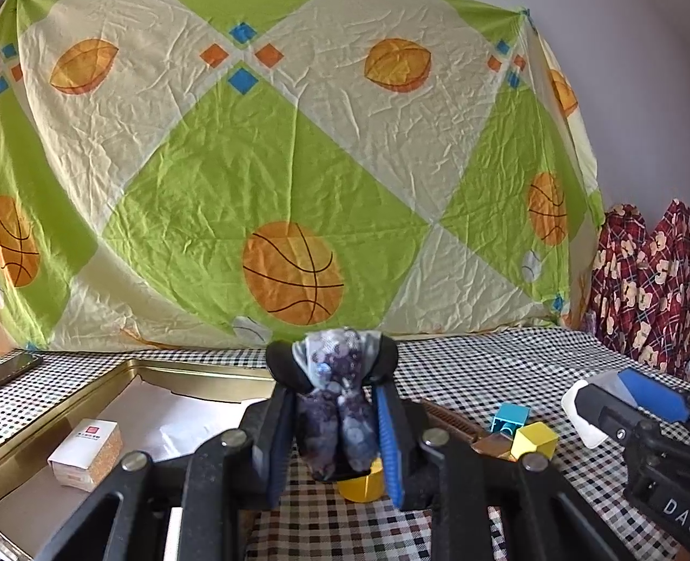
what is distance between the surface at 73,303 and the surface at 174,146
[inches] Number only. 12.0
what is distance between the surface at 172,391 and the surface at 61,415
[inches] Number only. 5.8
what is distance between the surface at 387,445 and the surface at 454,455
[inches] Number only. 0.7
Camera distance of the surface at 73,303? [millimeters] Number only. 408
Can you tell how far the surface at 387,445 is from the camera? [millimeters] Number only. 79
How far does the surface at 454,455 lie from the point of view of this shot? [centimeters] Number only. 6.9
